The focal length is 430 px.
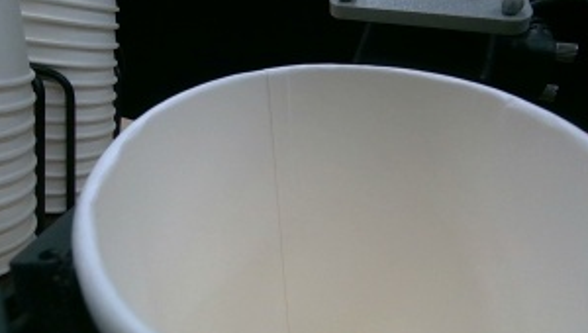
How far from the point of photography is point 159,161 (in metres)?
0.090

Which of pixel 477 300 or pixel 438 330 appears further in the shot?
pixel 438 330

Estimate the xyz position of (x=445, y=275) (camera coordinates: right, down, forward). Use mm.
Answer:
(45, 32, 126)

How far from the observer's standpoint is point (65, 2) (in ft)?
0.937

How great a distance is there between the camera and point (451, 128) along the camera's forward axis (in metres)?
0.116

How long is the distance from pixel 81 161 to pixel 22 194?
0.238 feet

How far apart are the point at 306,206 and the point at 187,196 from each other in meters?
0.055

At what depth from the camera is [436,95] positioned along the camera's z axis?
0.115 meters

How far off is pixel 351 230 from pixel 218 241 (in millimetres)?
52

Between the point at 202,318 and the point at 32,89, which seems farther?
the point at 32,89

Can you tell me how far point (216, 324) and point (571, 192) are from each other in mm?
91

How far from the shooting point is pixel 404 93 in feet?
0.395

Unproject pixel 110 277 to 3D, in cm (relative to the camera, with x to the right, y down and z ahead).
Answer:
(-2.6, 1.6, 6.2)

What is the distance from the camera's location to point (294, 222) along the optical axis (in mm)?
145

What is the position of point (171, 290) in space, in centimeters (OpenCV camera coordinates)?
(-2.7, 2.7, 9.3)

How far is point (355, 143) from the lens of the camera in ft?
0.449

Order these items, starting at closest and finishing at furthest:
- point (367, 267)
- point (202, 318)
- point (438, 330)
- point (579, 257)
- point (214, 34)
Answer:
1. point (579, 257)
2. point (202, 318)
3. point (438, 330)
4. point (367, 267)
5. point (214, 34)

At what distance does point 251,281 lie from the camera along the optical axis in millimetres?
137

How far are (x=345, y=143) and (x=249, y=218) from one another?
0.039 meters

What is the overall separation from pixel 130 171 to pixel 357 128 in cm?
7.4

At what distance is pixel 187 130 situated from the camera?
9.7 centimetres

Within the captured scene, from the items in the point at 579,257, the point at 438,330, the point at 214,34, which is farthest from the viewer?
the point at 214,34

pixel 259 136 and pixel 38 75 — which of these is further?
pixel 38 75
